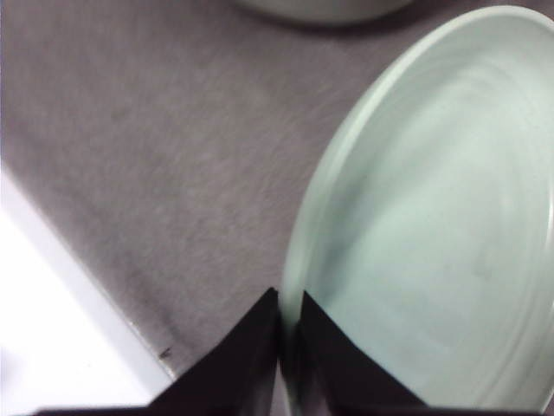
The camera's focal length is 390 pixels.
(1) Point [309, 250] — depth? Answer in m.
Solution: Roughly 0.102 meters.
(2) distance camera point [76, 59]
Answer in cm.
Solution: 27.5 centimeters or so.
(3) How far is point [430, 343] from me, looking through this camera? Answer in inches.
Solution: 6.7 inches or so.
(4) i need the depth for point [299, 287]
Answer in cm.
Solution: Depth: 10.2 centimeters.
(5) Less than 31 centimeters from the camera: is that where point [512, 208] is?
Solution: yep
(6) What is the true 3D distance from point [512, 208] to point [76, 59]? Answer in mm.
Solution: I'd say 286 millimeters.
